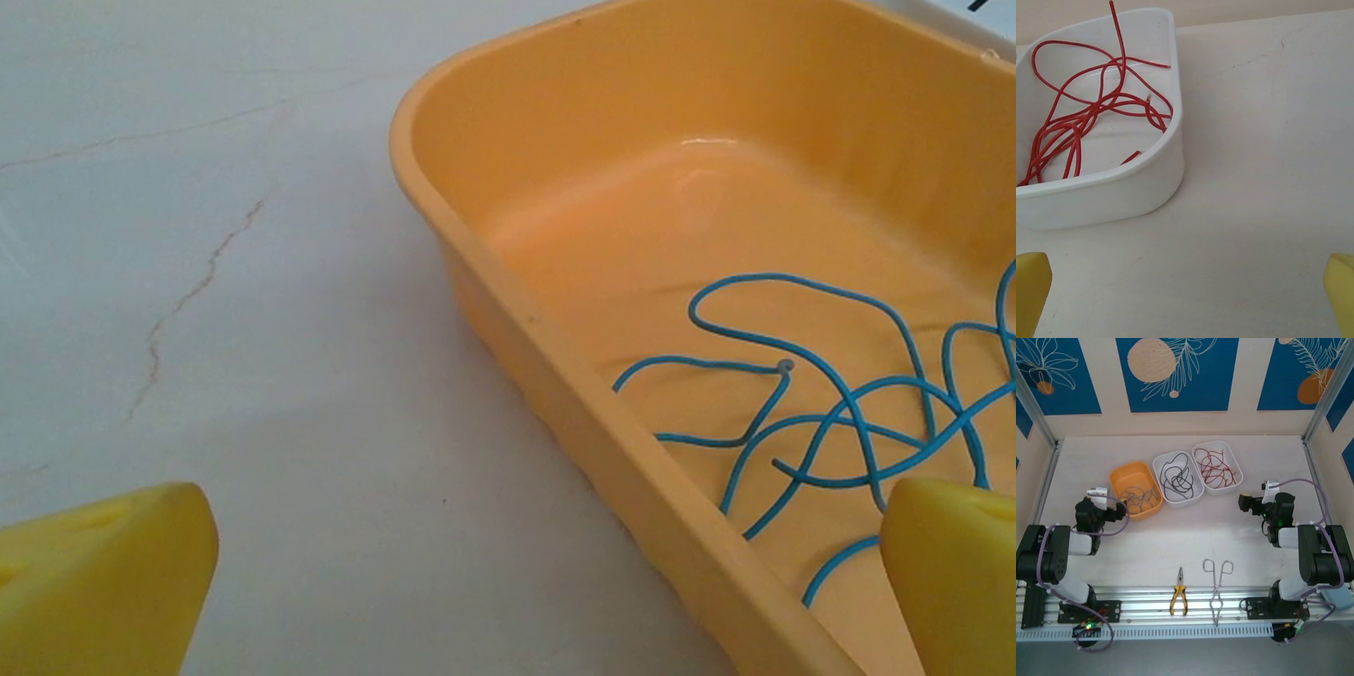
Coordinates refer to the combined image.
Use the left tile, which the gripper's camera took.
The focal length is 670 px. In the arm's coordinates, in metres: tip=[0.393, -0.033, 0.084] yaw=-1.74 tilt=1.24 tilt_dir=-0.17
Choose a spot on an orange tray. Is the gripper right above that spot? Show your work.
Orange tray: at (501, 271)
Spot straight below the gripper: (547, 660)
Offset right in the image ≈ -0.009 m
Offset up in the image ≈ 0.052 m
Image right, in the arm's axes = (cos(yaw), sin(yaw)) = (cos(-1.74), sin(-1.74)) = (-0.168, -0.986)
Image up, in the arm's axes = (-sin(yaw), cos(yaw)) = (0.986, -0.168)
Move = offset right × image right + offset up × image up = -0.009 × (-0.168, -0.986) + 0.052 × (0.986, -0.168) = (0.053, 0.000) m
New position = tip + move = (0.393, -0.033) + (0.053, 0.000) = (0.446, -0.033) m
Distance to move = √(0.053² + 0.000²) = 0.053 m
Lined up (within 0.02 m)? 0.053 ≥ 0.02, so no
